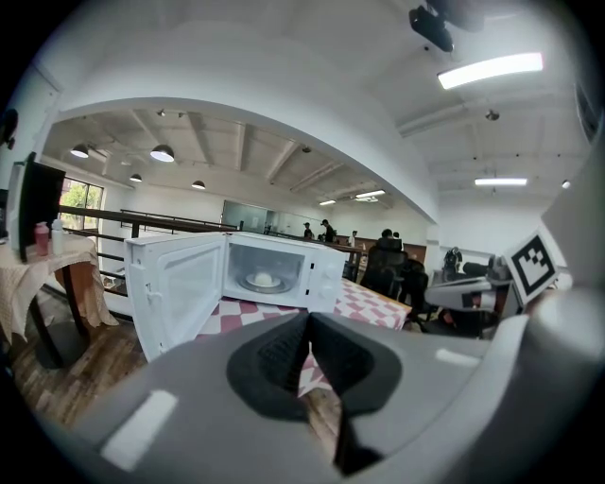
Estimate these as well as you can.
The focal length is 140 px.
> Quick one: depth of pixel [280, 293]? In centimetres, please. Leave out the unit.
53
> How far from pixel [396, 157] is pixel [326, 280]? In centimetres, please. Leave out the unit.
304
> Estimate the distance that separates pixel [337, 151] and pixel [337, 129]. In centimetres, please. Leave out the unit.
33
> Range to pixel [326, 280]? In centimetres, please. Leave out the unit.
50
